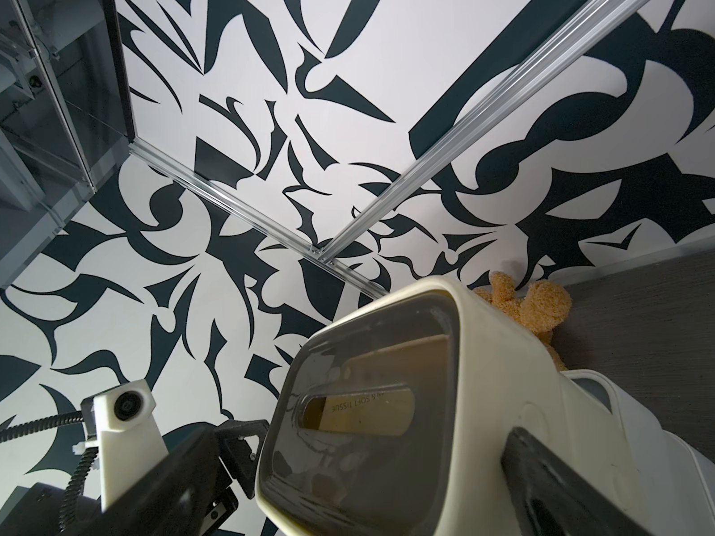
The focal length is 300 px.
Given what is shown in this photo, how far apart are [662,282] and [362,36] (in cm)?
61.0

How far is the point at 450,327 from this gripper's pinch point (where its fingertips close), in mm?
51

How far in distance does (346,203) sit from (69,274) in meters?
0.584

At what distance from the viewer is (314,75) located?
0.477m

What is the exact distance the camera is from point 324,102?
0.511 metres

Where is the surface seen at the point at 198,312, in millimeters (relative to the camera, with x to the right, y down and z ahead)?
(-376, 99, 719)

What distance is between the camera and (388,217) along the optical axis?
701 millimetres

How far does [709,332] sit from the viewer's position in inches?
16.69

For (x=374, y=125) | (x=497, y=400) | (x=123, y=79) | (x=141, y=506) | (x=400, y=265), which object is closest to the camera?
(x=141, y=506)

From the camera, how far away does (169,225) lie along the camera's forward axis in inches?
29.30

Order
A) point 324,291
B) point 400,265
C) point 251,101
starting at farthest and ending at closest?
point 324,291 > point 400,265 > point 251,101

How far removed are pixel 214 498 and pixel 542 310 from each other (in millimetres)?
519

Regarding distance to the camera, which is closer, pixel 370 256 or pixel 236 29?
pixel 236 29

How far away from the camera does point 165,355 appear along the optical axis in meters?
0.662

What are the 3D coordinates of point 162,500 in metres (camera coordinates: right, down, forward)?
(-0.045, 0.050, 0.070)

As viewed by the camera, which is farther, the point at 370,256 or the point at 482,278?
the point at 370,256

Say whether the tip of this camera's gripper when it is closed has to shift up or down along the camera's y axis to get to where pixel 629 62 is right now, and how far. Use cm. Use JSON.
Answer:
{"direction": "up", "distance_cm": 27.7}

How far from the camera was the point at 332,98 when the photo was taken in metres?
0.500

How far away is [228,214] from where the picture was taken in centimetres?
82.7

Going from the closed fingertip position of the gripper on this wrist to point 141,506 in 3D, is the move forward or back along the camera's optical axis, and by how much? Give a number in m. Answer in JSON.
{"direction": "back", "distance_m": 0.030}

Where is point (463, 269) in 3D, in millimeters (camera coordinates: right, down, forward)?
(274, 3, 768)

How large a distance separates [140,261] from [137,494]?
0.765 meters

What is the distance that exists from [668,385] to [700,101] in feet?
1.189

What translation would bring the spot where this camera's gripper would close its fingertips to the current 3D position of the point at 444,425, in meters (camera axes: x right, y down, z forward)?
(0.027, -0.002, 0.005)

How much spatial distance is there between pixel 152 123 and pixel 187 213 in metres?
0.197

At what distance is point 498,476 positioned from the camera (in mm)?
95

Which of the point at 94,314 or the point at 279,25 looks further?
the point at 94,314
